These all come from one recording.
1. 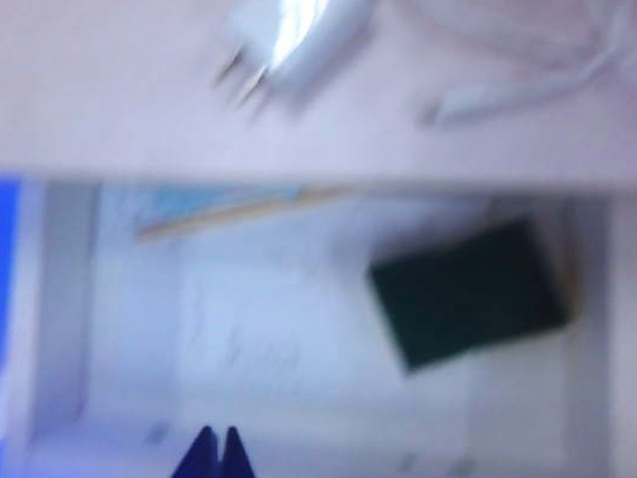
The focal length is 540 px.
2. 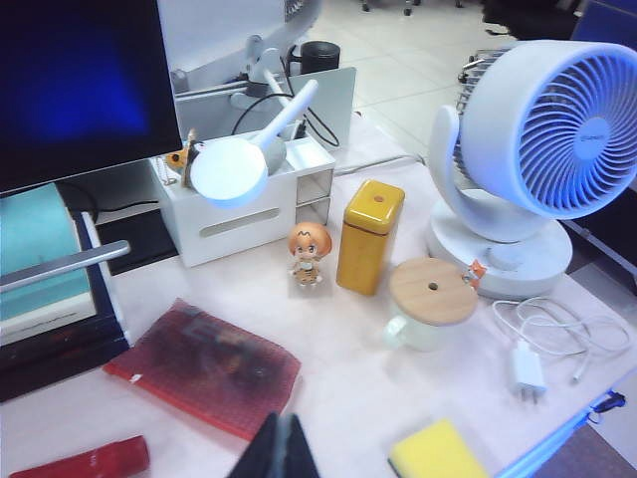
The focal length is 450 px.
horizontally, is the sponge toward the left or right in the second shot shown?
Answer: Right
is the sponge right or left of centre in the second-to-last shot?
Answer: Right
